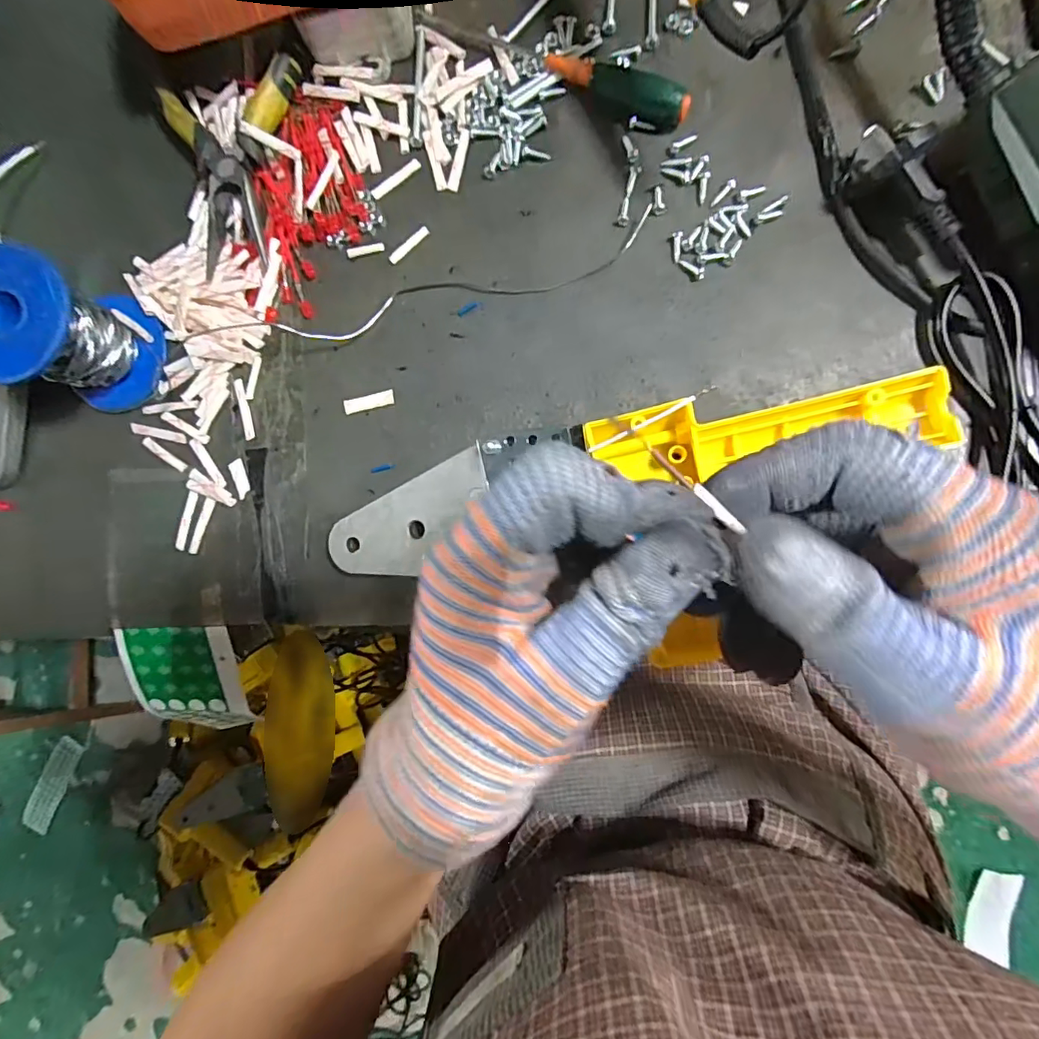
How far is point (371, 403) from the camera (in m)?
0.28
